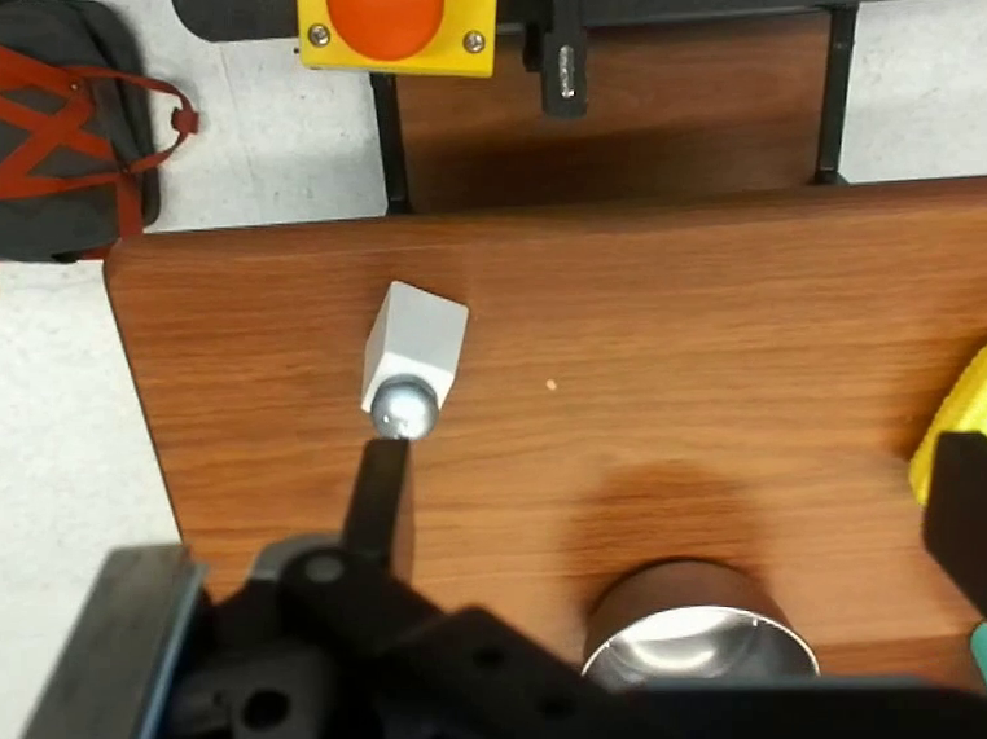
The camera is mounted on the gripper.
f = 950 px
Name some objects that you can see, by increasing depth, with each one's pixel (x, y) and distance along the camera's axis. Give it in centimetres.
- white salt shaker: [413, 348]; 36.0 cm
- silver metal bowl: [672, 620]; 49.9 cm

